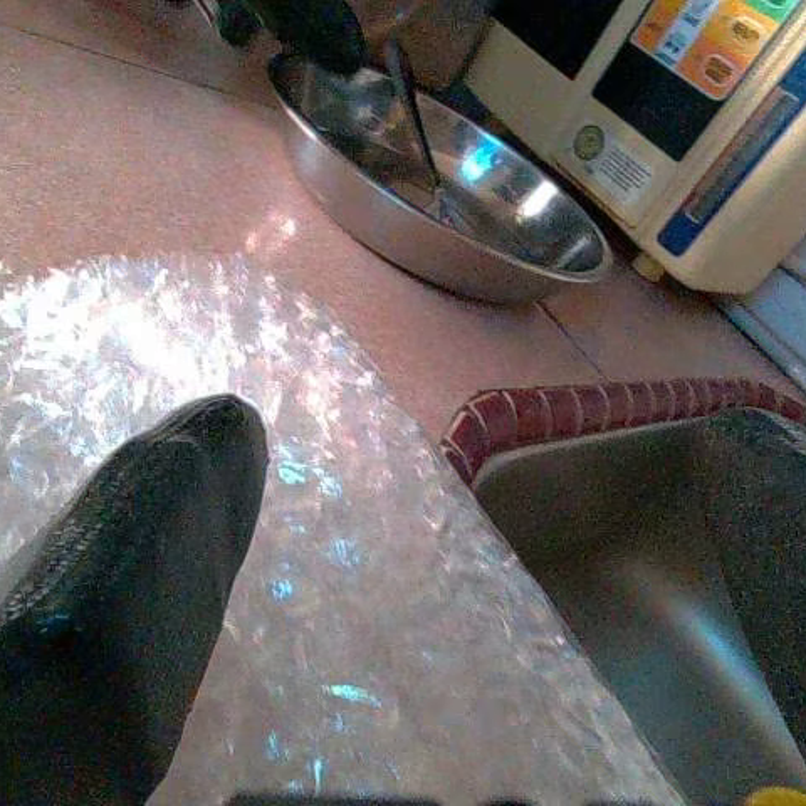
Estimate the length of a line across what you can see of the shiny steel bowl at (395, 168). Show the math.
True span ≈ 13.7 cm
Edges: (276, 91), (572, 283)
Span in pixels = √((572 - 276)² + (283 - 91)²) = 353 px
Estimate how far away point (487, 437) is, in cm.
21.4
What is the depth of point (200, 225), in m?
0.210
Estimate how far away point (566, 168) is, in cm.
39.3
